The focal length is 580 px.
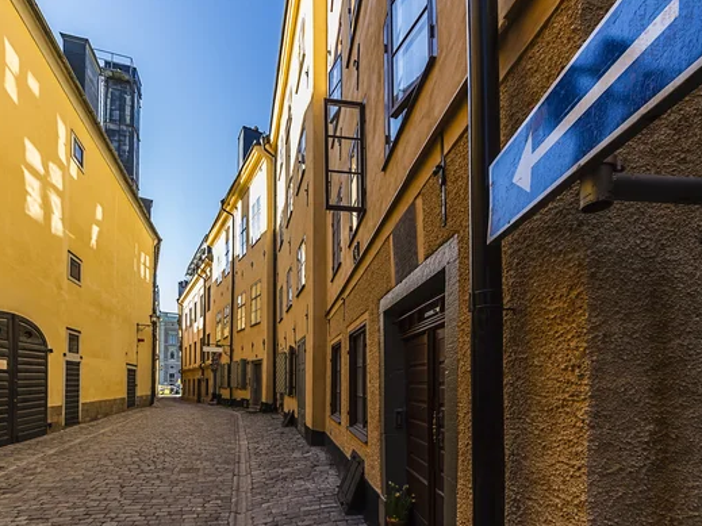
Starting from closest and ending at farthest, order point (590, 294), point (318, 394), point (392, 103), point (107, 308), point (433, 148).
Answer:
point (590, 294) → point (433, 148) → point (392, 103) → point (318, 394) → point (107, 308)

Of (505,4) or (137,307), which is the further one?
(137,307)

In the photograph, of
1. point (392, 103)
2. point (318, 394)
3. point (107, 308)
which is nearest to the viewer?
point (392, 103)

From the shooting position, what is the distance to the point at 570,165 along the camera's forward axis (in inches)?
59.7

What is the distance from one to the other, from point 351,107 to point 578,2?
5.73 m

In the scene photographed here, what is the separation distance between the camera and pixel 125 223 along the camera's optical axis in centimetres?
2381

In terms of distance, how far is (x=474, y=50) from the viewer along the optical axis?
2.57 m

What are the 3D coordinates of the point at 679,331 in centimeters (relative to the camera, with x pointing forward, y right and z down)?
(191, 107, 22)

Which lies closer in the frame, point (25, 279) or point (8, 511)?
point (8, 511)

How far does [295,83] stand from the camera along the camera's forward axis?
15.9 meters

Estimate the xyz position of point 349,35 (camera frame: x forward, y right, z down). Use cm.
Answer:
(864, -2, -339)

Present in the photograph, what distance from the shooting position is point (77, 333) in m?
16.5

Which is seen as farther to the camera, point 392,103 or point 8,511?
point 8,511

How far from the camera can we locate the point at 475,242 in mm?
2421

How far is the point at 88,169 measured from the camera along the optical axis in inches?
706

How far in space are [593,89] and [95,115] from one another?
19.2 m

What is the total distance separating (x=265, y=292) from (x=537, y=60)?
62.7ft

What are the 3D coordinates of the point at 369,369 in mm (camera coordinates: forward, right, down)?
(6245, 203, 1157)

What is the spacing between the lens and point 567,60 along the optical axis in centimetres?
214

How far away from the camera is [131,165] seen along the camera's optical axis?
97.7ft

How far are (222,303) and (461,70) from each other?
28.7 meters

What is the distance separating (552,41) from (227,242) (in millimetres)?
28684

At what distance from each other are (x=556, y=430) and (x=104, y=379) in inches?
800
